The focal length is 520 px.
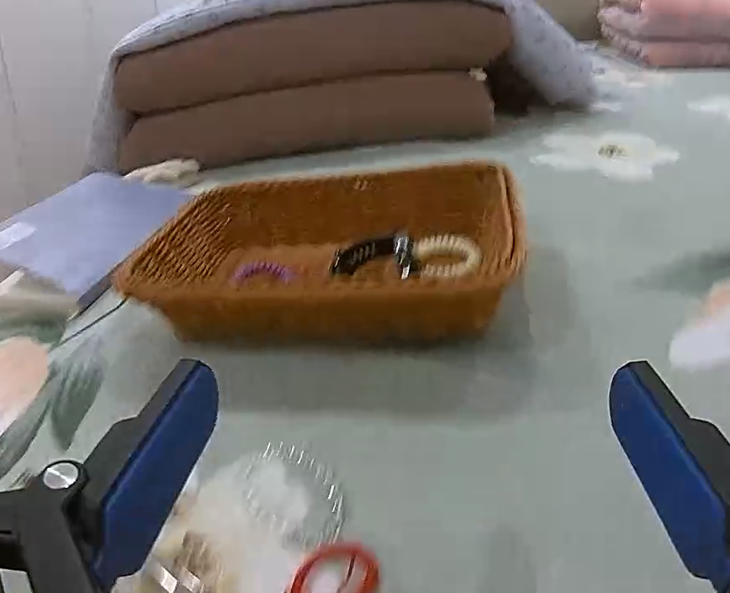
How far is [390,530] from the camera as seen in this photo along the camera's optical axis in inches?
9.04

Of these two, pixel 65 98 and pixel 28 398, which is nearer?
pixel 28 398

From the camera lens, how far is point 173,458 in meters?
0.096

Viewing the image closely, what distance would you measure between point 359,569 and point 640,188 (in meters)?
0.472

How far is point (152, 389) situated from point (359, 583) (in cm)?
21.0

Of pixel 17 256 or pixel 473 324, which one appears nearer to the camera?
pixel 473 324

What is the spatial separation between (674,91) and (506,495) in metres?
0.994

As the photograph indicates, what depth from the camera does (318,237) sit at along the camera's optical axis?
0.476 metres

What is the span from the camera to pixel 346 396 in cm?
31.5

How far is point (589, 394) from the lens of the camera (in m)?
0.274

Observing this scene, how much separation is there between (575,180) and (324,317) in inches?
14.22

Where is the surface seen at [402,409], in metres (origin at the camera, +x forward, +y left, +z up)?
(0.298, -0.021, -0.066)

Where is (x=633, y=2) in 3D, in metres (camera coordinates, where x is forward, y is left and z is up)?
(1.098, -0.721, 0.777)

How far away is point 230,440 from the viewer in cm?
29.6

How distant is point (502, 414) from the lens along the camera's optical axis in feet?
0.915

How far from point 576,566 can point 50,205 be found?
65.3 cm

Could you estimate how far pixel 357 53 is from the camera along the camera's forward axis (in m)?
0.708

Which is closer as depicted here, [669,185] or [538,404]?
[538,404]

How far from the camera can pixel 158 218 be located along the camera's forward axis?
58.3 cm

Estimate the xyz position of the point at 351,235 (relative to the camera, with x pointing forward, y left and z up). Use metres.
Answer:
(0.468, 0.013, 0.055)

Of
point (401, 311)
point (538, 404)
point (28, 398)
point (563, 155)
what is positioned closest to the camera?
point (538, 404)

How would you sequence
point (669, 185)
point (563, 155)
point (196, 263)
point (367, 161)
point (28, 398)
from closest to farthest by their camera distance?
point (28, 398) → point (196, 263) → point (669, 185) → point (563, 155) → point (367, 161)

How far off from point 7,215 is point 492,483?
1492mm
